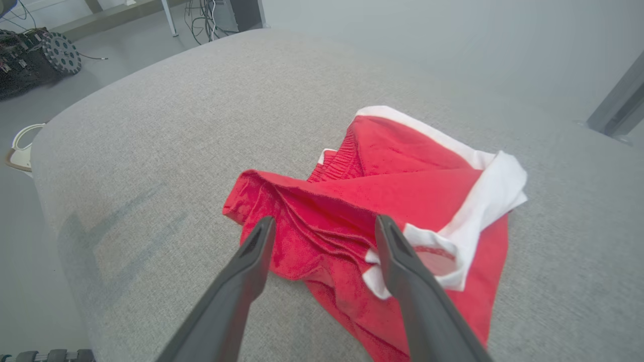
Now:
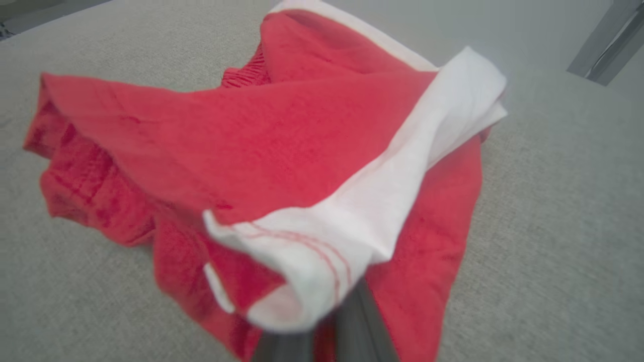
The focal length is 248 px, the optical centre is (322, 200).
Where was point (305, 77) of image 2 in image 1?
[385, 168]
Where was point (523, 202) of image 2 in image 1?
[535, 258]
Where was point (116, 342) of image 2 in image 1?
[271, 337]
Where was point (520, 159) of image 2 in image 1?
[536, 223]
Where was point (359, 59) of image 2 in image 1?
[422, 153]
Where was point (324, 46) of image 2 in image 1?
[397, 143]
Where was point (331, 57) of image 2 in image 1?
[402, 151]
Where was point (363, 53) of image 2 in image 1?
[424, 149]
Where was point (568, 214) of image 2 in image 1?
[567, 269]
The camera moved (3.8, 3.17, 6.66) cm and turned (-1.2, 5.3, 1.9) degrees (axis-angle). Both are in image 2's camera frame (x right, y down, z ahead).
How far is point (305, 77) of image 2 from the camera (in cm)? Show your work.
Match in image 1: (385, 168)
Lens distortion: small
Without the rotation = (385, 168) rotated by (1.2, -5.3, -1.9) degrees = (360, 162)
Shift in y = 162 - 77 = 85 px
Pixels from centre = 162 - 200 = -38 px
Depth = (focal length · move down - pixels from centre · move ahead) / shift = (248 · 3.17 - (-38) · 6.66) / 85 = (786.16 - (-253.08)) / 85 = 1039.24 / 85 = 12.2 cm
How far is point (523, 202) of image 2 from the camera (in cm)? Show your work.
Match in image 1: (535, 258)
Lens distortion: small
Without the rotation = (535, 258) rotated by (1.2, -5.3, -1.9) degrees = (499, 243)
Shift in y = 243 - 202 = 41 px
Pixels from centre = 243 - 200 = 43 px
Depth = (focal length · move down - pixels from centre · move ahead) / shift = (248 · 3.17 - 43 · 6.66) / 41 = (786.16 - 286.38) / 41 = 499.78 / 41 = 12.2 cm
